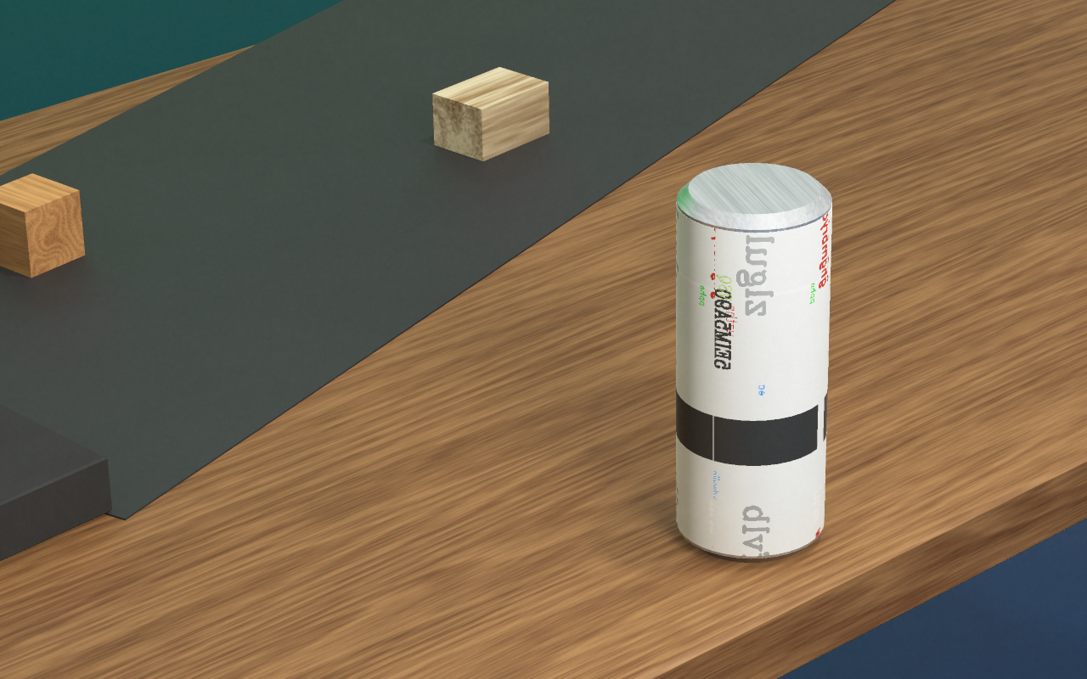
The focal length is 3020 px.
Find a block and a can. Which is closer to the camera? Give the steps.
Block: at (39, 225), depth ≈ 128.9 cm
Can: at (751, 360), depth ≈ 102.6 cm
Comparison: 102.6 < 128.9
Answer: can
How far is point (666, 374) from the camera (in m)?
1.201
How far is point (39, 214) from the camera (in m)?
1.288
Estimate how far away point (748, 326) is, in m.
1.021
